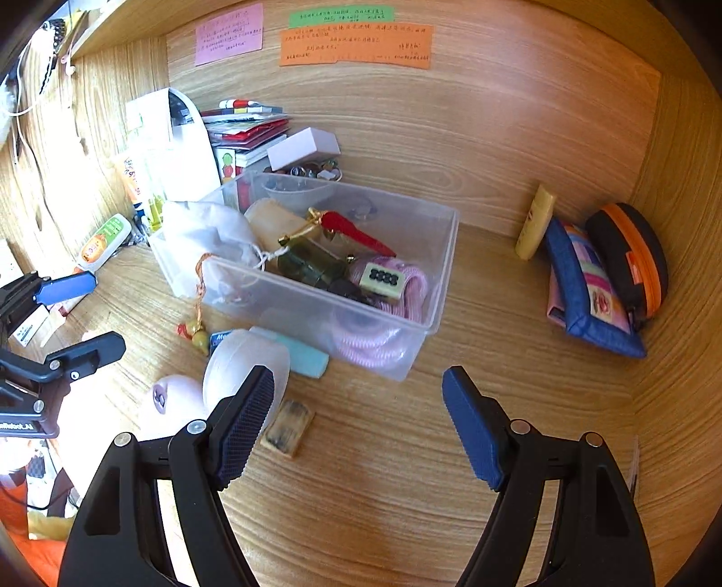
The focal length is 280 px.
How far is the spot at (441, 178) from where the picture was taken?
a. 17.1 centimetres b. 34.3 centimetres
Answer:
b
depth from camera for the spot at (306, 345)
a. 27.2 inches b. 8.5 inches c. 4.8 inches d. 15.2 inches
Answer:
b
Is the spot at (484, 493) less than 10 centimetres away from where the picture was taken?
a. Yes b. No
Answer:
b
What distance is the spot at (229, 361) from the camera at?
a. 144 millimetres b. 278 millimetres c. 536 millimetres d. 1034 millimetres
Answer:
a
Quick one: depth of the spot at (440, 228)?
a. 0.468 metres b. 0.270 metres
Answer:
b
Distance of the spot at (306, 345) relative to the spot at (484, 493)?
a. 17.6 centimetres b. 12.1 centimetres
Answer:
a
